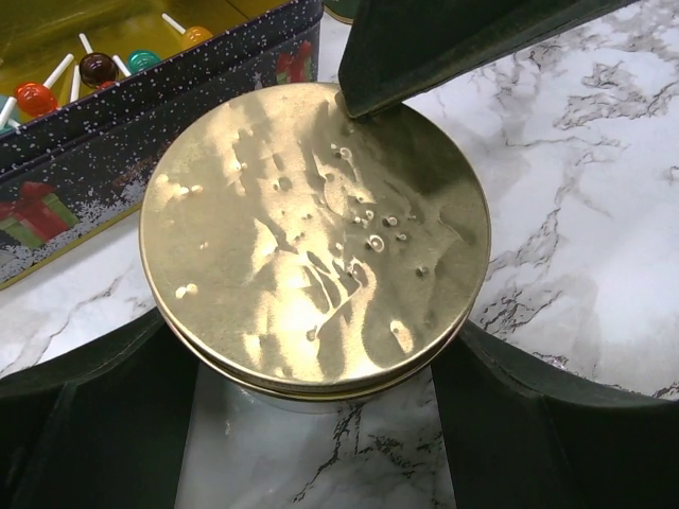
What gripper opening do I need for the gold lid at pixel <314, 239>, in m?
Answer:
Approx. 0.079 m.
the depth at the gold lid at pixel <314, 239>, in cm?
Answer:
Approx. 9.4 cm.
